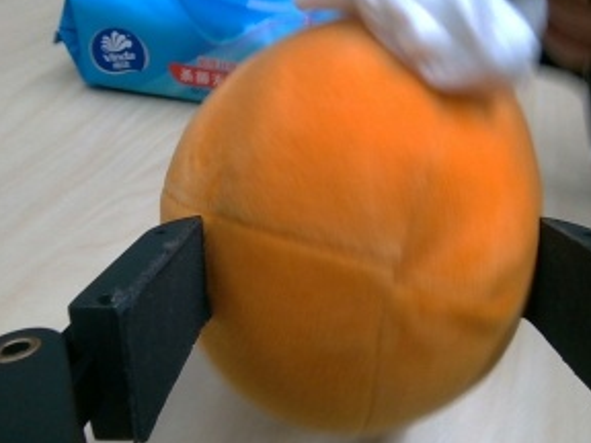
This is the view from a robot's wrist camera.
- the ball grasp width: 3 inches
